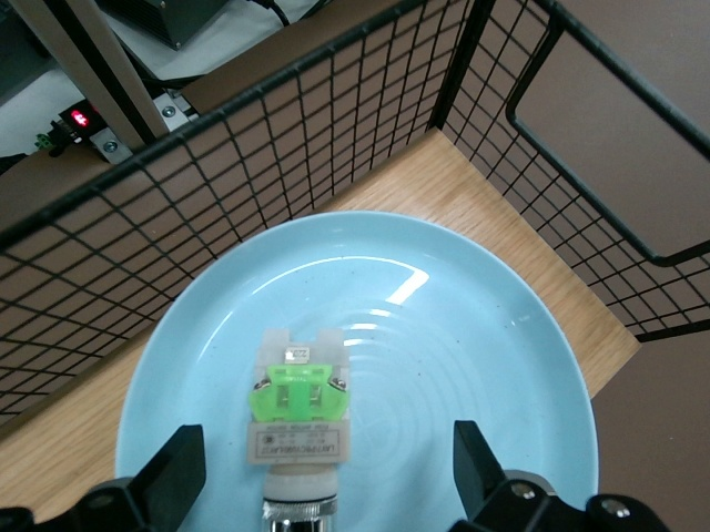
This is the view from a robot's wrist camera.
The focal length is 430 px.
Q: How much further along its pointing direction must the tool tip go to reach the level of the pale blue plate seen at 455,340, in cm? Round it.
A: Looks like 3 centimetres.
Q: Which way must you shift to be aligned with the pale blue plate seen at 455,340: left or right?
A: For the pale blue plate seen at 455,340, it's right.
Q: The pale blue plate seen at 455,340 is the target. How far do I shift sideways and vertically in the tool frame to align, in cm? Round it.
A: The sideways and vertical offset from the gripper's axis to the pale blue plate seen at 455,340 is 5 centimetres right and 3 centimetres up.
